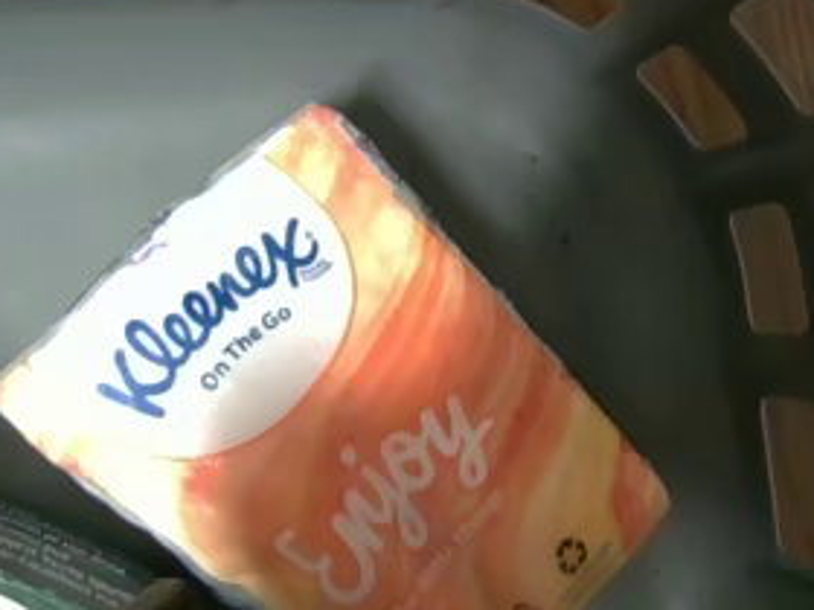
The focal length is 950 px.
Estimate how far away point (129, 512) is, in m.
0.109
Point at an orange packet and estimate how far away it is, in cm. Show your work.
Pixel: (295, 387)
Opposite edges: (208, 577), (494, 291)
Apparent span = √((494 − 208)² + (577 − 291)²) = 404 px
Actual span ≈ 4.9 cm
Depth = focal length × actual span ÷ apparent span = 950 × 4.9 ÷ 404 = 11.5 cm
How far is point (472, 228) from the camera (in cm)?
14.5
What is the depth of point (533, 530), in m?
0.125
